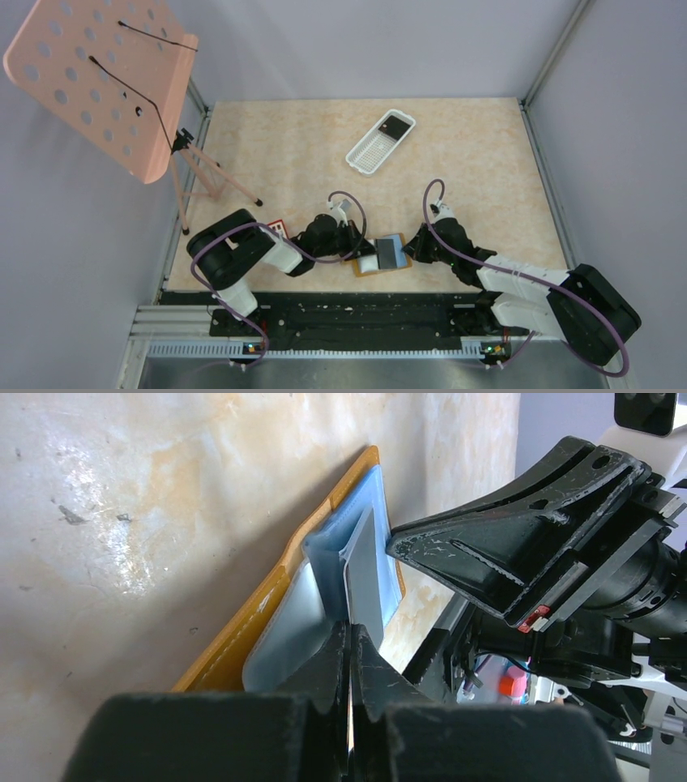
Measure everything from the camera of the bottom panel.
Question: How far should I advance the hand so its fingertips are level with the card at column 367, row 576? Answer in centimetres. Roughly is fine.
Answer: 3 centimetres

